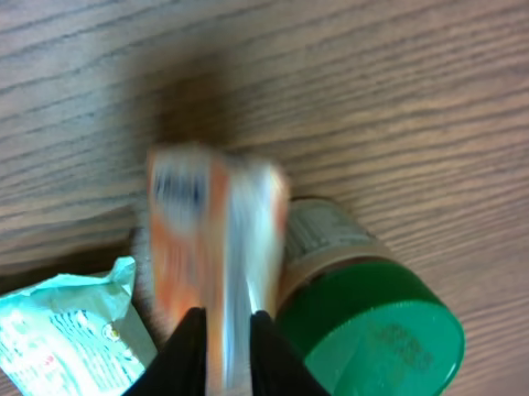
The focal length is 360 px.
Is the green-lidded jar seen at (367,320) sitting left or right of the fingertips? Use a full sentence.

Aligning the TCP with the green-lidded jar seen at (367,320) requires a shift to the right.

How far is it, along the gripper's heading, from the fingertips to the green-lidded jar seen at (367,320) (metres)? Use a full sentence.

For the fingertips to be even with the green-lidded jar seen at (367,320), the arm must advance 0.014 metres.

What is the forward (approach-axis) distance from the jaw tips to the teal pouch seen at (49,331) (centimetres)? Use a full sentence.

In the pointing direction, the distance still to close between the jaws and the teal pouch seen at (49,331) is 4.8 centimetres.

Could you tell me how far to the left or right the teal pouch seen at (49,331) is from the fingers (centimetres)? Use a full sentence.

The side-to-side move that centers the gripper on the teal pouch seen at (49,331) is 8.2 centimetres left.

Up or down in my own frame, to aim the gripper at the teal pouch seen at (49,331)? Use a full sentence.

In the tool frame, pointing straight at the teal pouch seen at (49,331) requires the gripper to move down.

